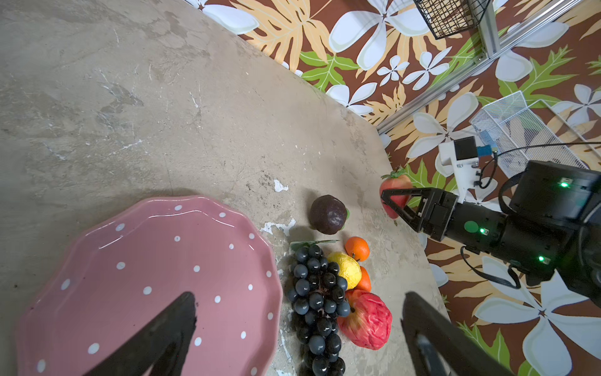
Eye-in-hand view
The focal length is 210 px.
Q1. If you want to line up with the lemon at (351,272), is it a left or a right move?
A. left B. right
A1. B

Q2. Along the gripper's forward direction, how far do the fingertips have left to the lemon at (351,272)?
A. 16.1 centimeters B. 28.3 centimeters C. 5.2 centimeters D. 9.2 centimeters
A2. A

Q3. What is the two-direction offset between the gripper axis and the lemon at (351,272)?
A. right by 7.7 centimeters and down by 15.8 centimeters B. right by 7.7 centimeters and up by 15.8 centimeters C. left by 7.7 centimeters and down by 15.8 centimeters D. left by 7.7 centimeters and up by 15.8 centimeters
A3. A

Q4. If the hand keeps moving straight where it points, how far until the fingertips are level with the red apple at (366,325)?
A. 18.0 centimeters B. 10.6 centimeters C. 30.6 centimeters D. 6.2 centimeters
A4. B

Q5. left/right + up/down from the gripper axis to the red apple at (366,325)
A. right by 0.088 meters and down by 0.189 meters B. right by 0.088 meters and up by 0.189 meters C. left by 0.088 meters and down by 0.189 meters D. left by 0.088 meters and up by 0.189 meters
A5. A

